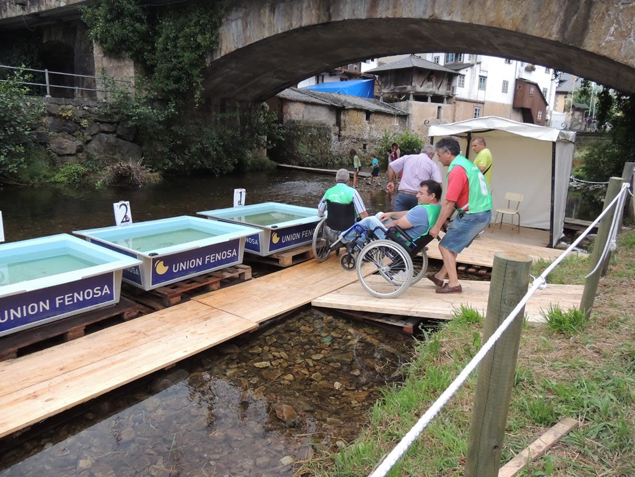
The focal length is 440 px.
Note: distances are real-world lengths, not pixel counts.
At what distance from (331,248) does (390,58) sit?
38.7 m

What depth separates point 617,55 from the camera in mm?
7504

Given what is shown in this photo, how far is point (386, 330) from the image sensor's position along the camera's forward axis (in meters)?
4.82

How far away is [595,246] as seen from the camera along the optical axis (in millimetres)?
3635

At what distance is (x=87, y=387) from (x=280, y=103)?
2083 cm

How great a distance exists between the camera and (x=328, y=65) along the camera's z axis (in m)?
15.6

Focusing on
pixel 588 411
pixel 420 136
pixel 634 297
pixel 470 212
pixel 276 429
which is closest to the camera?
pixel 588 411

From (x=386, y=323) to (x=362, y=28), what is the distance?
29.5 ft

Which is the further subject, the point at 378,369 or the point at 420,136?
the point at 420,136

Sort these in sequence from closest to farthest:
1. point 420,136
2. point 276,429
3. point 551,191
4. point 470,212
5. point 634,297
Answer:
point 276,429
point 634,297
point 470,212
point 551,191
point 420,136

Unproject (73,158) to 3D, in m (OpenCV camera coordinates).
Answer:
(-7.33, -2.41, 13.27)

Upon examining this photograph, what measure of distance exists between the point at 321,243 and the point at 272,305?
74.9 inches

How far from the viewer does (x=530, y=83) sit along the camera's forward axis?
4097 centimetres

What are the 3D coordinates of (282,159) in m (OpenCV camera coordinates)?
(-1.79, -4.05, 22.83)

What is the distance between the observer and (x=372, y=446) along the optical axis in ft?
8.78

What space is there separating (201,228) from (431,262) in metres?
3.66

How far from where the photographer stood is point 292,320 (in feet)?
16.2

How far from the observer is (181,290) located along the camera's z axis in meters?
4.97

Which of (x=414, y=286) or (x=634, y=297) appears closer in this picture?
(x=634, y=297)

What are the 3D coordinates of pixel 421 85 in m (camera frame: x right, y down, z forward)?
(7.43, -10.93, 31.62)

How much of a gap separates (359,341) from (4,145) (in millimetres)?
11144

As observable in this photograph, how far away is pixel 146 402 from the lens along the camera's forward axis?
3461mm

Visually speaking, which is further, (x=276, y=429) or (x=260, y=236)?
(x=260, y=236)
